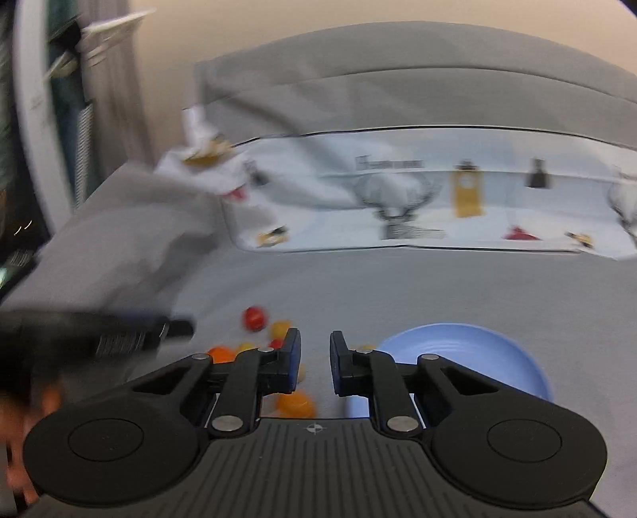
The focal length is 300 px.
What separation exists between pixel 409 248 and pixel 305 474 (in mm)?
475

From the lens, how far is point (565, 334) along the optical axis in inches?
10.86

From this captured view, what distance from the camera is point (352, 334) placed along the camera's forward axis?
1.150 feet

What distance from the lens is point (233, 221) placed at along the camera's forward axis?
20.34 inches

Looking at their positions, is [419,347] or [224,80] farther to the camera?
[224,80]

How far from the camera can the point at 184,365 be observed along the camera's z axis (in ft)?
0.276

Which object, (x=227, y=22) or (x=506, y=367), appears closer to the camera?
(x=506, y=367)

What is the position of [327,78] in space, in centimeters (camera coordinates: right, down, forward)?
(2.2, -38.6, 52.2)

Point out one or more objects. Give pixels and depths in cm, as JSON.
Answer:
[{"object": "fruits", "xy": [255, 318], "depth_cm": 36.3}, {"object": "plate", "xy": [474, 351], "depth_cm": 28.4}]

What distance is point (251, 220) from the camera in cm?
55.6

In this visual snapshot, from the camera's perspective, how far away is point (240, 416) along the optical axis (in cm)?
6.0

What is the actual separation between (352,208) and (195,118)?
1.172 feet

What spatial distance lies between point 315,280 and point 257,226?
0.672ft

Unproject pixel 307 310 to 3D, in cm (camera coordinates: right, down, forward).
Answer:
(-1.1, 5.8, 39.5)

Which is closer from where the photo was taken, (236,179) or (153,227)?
(153,227)

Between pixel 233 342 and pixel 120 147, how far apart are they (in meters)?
0.810

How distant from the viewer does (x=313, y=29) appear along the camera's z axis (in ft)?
1.897

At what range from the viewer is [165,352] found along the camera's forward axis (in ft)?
1.097
